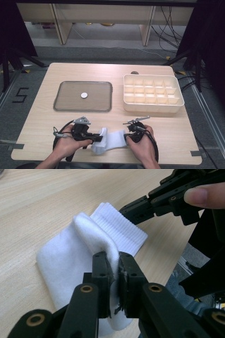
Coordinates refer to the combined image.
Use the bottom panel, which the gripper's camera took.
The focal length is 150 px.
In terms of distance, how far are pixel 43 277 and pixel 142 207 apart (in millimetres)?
136

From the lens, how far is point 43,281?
0.466 feet

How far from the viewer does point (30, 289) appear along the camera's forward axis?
0.13 meters

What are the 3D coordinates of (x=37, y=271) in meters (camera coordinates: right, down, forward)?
(-0.073, 0.018, 0.143)

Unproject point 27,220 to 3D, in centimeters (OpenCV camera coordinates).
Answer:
(-9.3, -3.6, 15.9)

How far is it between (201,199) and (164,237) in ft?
0.40

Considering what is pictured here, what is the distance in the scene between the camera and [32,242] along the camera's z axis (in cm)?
15.2

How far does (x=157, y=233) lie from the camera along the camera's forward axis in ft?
0.85

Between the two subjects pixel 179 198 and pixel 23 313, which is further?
pixel 179 198

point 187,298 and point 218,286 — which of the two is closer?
point 187,298

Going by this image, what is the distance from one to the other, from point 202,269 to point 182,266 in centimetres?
79.0

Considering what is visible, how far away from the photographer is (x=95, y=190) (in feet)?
0.76

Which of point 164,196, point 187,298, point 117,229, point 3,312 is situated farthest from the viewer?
point 187,298

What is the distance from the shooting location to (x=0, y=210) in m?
0.15

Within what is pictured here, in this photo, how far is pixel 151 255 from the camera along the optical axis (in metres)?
0.23

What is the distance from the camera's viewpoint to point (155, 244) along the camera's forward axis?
244mm

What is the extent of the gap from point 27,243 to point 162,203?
15.1 cm
